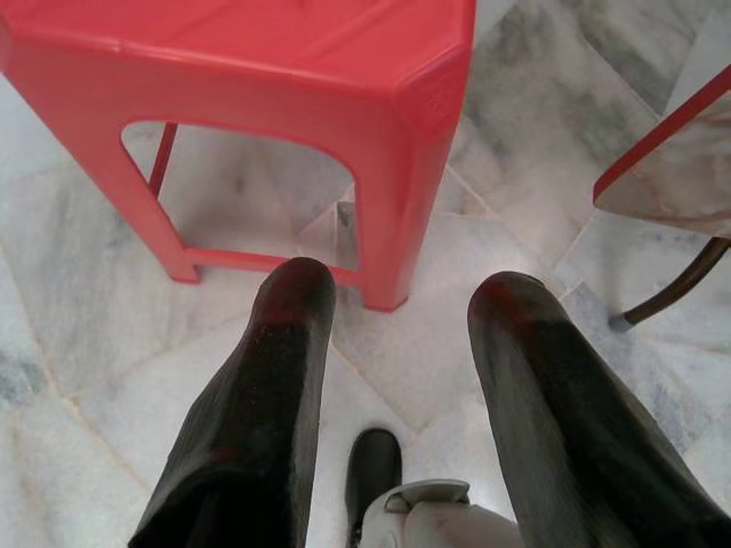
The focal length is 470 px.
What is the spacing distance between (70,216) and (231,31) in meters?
0.571

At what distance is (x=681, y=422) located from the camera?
660 mm

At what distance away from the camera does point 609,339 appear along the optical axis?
2.241ft

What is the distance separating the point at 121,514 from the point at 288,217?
0.449m

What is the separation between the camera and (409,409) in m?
0.636

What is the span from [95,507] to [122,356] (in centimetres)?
19.1

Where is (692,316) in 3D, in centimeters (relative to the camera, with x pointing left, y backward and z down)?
(-48.6, -69.9, 7.0)

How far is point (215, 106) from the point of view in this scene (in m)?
0.246

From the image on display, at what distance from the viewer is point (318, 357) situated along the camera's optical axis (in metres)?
0.078

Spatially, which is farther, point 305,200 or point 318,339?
point 305,200

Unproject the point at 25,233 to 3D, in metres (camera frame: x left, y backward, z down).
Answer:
(0.492, -0.659, -0.053)

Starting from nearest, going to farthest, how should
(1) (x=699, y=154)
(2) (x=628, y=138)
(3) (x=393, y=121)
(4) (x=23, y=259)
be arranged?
(3) (x=393, y=121)
(1) (x=699, y=154)
(4) (x=23, y=259)
(2) (x=628, y=138)

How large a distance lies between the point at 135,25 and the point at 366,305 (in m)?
0.459

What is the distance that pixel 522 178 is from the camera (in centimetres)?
73.5

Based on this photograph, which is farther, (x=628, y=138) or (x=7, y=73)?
(x=628, y=138)

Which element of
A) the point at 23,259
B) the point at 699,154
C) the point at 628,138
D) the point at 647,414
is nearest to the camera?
the point at 647,414

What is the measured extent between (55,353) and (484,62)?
792 mm

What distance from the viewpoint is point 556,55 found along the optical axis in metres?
0.795

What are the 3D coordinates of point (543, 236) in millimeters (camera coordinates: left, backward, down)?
(-265, -714, -52)

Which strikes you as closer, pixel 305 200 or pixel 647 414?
pixel 647 414

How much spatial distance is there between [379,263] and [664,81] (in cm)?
67.2

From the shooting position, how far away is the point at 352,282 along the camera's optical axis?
1.812 feet

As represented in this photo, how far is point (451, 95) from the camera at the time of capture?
0.833 feet
